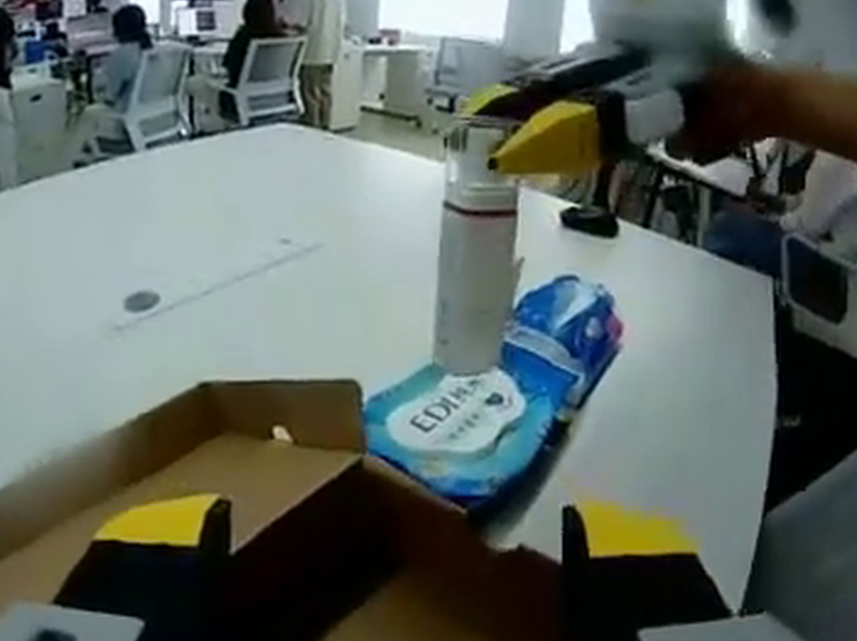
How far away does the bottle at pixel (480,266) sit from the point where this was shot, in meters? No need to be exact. Estimated at 0.22 meters.
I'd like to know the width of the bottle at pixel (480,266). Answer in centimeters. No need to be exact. I'd put it at 3 centimeters.
